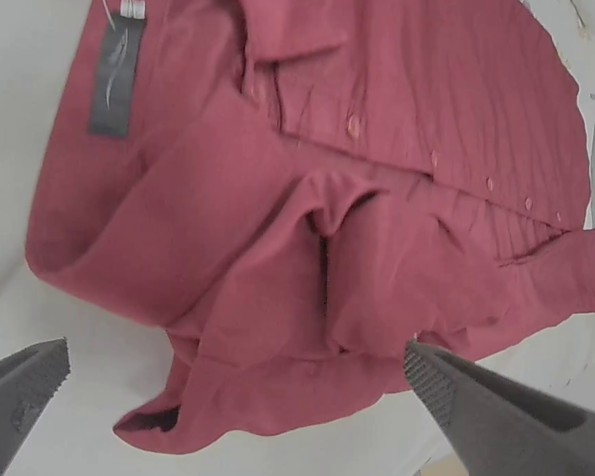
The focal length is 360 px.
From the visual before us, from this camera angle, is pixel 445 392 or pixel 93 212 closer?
pixel 445 392

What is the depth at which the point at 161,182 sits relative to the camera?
4.29 inches

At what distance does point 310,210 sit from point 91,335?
0.321 feet

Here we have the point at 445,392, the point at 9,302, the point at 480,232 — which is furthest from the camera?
the point at 480,232

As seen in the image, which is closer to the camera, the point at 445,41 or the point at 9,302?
the point at 9,302

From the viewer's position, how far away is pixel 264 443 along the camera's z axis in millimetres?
182

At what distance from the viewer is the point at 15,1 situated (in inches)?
3.57

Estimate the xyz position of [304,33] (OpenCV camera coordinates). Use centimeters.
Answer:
(0.6, -8.8, 14.0)

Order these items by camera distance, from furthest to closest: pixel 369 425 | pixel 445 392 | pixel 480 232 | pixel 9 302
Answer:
pixel 480 232, pixel 369 425, pixel 9 302, pixel 445 392

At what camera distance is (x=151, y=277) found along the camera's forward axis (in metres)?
0.110

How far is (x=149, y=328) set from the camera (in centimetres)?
13.9

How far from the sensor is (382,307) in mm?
142

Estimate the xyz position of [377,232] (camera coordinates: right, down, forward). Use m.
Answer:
(0.031, -0.002, 0.143)

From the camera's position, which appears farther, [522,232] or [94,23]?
[522,232]

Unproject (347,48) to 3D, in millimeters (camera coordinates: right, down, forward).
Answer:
(27, -92, 162)

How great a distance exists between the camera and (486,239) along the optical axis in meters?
0.301

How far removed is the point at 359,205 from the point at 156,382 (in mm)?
113

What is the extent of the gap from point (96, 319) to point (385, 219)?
12.0 centimetres

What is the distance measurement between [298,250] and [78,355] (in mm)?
96

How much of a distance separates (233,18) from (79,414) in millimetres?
174

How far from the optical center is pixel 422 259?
165mm

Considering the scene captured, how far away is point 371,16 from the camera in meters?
0.186

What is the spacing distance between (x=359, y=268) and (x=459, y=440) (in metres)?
0.074
